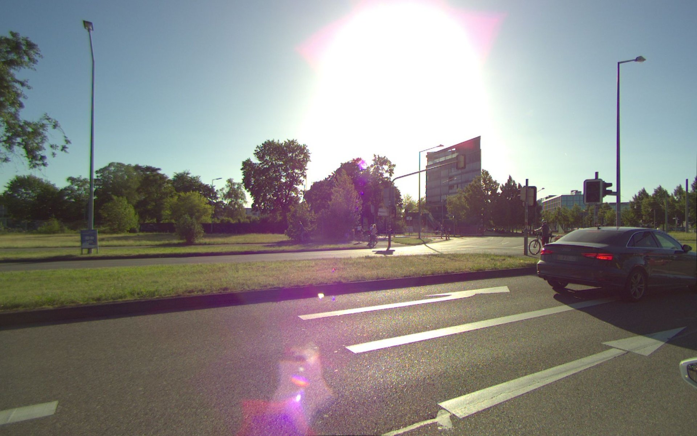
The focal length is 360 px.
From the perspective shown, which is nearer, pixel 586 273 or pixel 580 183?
pixel 586 273

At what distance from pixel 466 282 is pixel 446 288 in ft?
3.01

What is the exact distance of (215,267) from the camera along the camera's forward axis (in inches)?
365

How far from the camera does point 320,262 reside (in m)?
10.8

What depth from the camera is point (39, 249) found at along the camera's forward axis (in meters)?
18.9

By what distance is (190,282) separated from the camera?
6.87 m

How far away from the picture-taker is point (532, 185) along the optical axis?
1720cm

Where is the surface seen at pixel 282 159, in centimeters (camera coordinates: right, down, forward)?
(-1523, -1313, 7961)

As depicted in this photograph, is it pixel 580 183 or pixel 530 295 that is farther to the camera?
pixel 580 183

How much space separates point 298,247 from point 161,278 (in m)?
15.1

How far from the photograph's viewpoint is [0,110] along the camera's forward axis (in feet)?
48.9

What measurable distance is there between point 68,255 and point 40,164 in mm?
4496

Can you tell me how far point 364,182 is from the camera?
2828 inches

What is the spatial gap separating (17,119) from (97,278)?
13768 millimetres

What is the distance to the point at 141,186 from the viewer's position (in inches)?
2956

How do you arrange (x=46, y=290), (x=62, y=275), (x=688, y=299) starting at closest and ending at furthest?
(x=46, y=290) < (x=688, y=299) < (x=62, y=275)

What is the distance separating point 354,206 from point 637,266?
35.0 meters

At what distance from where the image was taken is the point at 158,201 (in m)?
75.0

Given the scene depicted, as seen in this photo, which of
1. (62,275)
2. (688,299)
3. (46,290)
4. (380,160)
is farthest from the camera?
(380,160)

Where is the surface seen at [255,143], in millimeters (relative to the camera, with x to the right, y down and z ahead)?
(-20963, -16237, 78075)

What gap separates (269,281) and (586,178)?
1357 cm

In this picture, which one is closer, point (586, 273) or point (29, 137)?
point (586, 273)

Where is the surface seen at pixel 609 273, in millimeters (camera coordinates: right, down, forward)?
(4826, 953, 6681)
